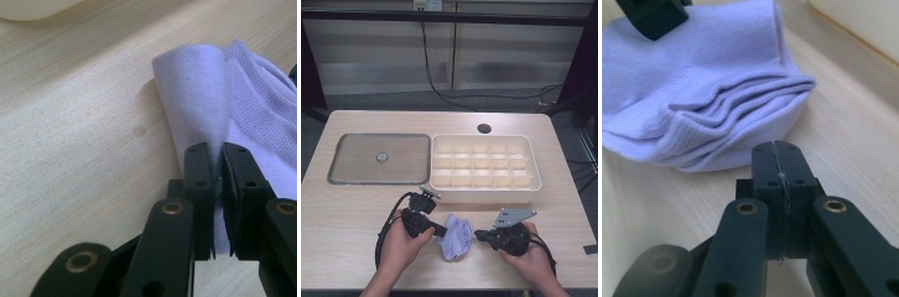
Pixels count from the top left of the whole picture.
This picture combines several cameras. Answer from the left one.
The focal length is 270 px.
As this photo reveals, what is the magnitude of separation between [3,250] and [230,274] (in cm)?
10.8

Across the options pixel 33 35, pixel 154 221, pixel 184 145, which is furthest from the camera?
pixel 33 35

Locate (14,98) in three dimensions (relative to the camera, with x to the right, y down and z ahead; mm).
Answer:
(-58, -22, 128)

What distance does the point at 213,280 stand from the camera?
0.137 meters

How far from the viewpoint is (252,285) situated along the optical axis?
14.1cm

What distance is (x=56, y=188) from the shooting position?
0.414 feet

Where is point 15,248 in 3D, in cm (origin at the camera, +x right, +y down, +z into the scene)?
(-5.4, 4.1, 11.9)

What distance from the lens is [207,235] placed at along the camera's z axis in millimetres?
73

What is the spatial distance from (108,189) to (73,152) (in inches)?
0.92

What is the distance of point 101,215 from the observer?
129 mm

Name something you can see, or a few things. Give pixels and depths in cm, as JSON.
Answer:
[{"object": "sock", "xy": [260, 118], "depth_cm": 11.5}]

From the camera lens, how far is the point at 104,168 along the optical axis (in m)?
0.132

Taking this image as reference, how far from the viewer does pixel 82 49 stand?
0.138 m

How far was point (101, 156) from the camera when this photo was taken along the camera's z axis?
0.133 meters

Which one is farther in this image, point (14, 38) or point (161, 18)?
point (161, 18)

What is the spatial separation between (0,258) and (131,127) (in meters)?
0.078

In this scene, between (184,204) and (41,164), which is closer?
(184,204)

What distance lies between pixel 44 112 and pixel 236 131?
0.088m
